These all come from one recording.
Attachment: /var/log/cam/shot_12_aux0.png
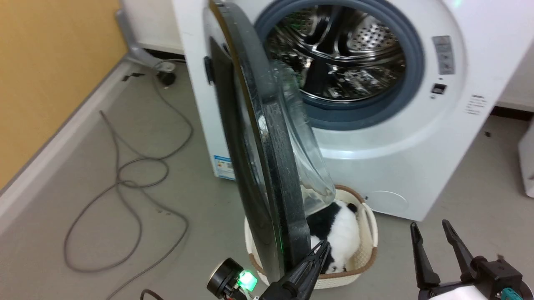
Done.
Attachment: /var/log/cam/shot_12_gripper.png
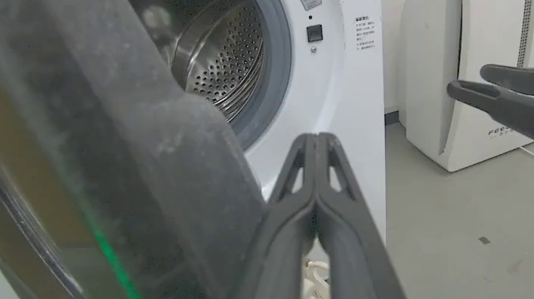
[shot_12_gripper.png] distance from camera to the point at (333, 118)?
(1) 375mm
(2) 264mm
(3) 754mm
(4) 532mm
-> 4
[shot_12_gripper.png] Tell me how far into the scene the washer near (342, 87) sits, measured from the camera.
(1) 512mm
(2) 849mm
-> 1
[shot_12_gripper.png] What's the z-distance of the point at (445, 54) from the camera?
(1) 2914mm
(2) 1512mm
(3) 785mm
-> 3
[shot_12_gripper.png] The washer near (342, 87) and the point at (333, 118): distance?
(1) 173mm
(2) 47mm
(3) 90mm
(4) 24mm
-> 2
